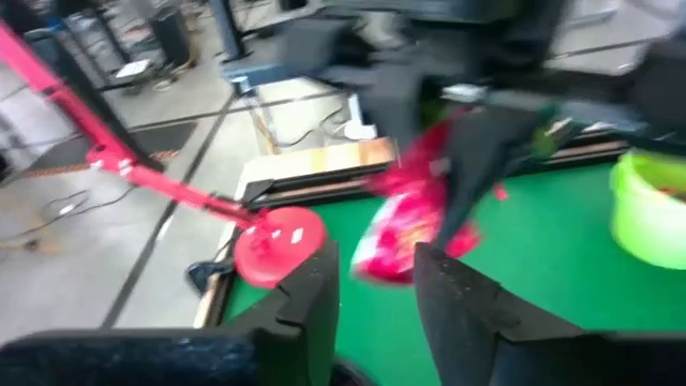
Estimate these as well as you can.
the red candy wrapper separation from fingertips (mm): 40
